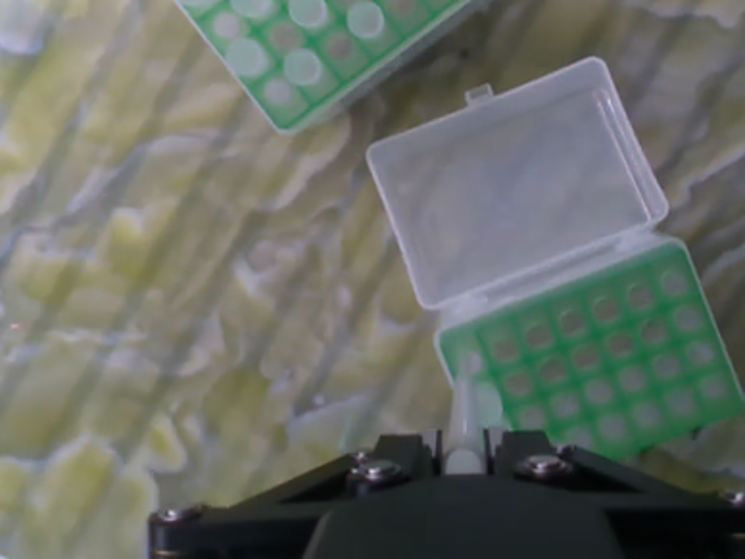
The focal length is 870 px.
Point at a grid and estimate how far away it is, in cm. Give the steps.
Position in the image: (601, 354)
Edges: (503, 406), (713, 325)
Apparent span = √((713 - 503)² + (406 - 325)²) = 225 px
Real span ≈ 10.3 cm
Distance = focal length · real span / apparent span = 870 · 10.3 / 225 = 39.8 cm
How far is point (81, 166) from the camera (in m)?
0.513
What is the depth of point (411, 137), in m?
0.429
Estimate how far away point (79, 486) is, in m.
0.536
